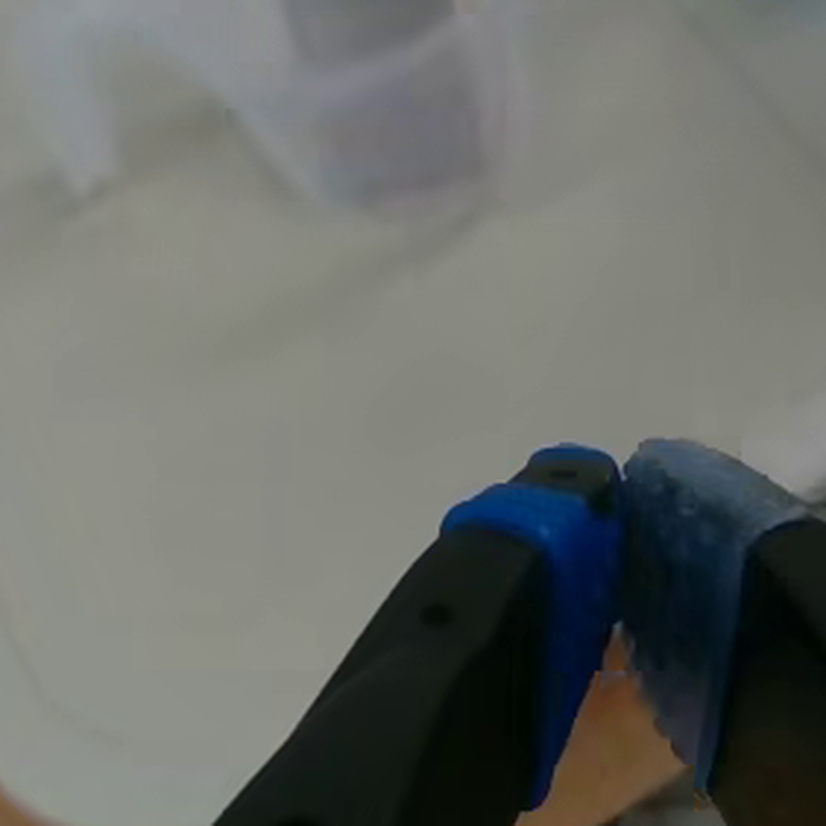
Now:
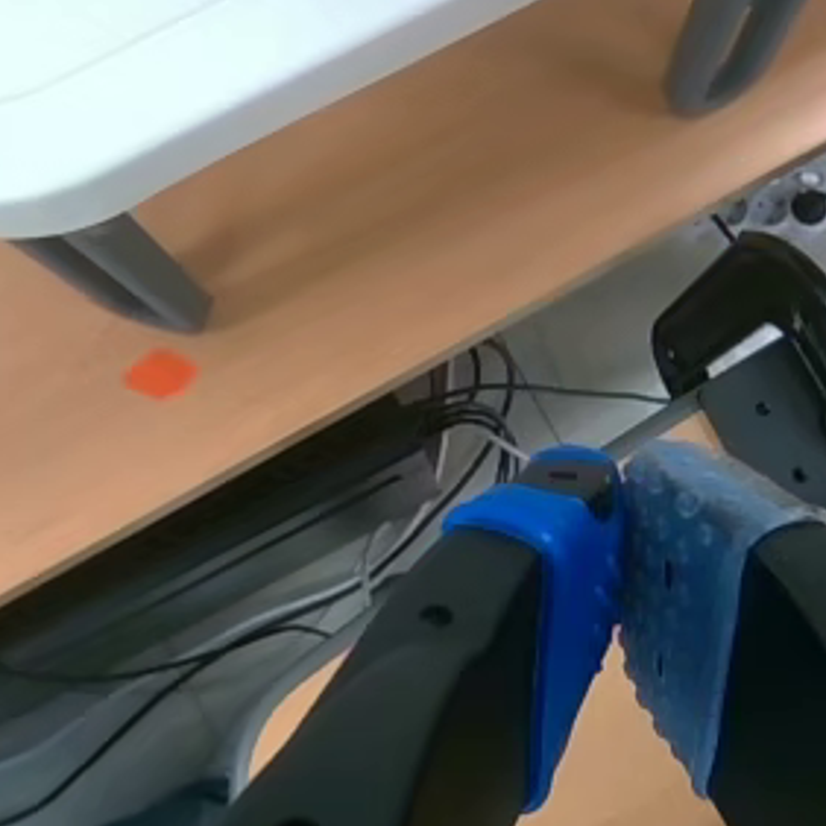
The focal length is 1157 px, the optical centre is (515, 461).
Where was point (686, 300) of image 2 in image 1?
hidden
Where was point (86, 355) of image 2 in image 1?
out of view
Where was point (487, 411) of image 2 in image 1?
hidden
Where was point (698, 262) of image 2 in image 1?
hidden
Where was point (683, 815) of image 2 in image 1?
out of view
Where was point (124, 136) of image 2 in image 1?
hidden
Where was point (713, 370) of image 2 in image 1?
out of view
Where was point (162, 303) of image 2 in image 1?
out of view
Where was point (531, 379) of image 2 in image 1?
hidden
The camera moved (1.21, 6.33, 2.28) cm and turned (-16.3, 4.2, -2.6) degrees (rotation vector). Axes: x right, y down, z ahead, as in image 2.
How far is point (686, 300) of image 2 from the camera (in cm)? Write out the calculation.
Same point in image 1: hidden, so can't triangulate
Estimated depth ≈ 54.0 cm
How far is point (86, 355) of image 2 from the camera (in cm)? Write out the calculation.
Same point in image 1: out of view, so can't triangulate
Estimated depth ≈ 47.7 cm
